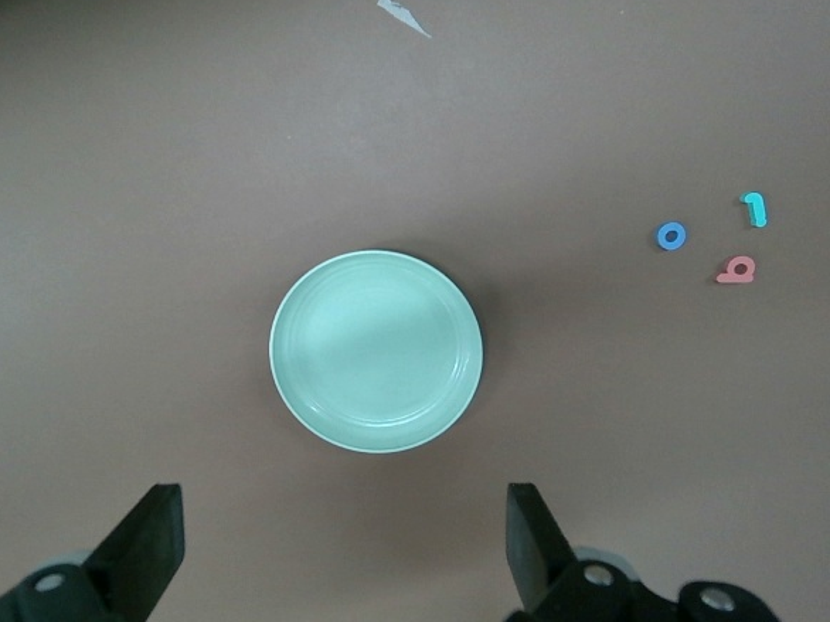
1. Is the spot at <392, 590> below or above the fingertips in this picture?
below
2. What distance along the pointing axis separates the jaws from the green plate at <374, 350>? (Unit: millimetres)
359 millimetres
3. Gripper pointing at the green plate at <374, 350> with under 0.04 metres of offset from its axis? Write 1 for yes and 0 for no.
1
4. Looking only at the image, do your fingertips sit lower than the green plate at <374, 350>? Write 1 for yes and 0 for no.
1
